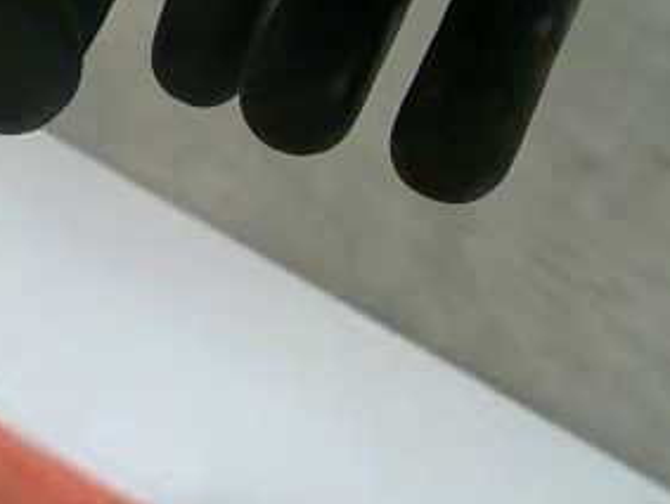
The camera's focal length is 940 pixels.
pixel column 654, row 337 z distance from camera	0.58 metres
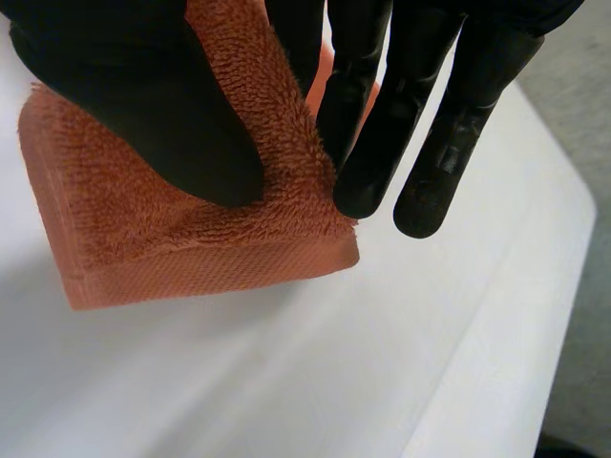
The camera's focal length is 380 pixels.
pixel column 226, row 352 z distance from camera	0.22 metres
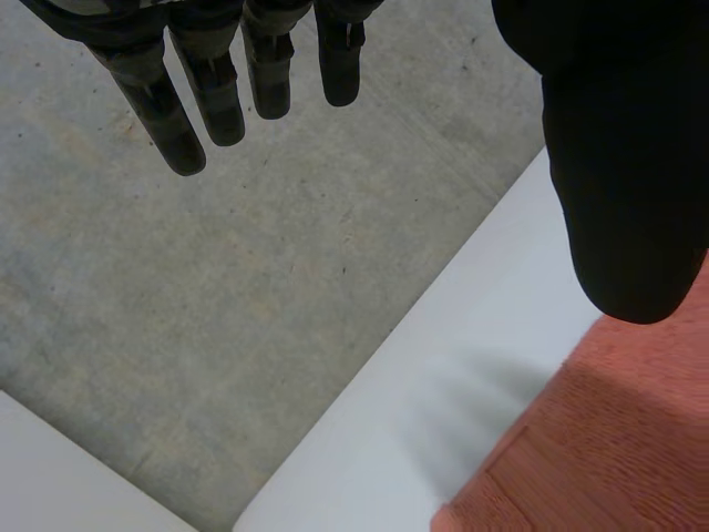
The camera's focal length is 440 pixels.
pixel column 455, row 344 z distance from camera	0.38 metres
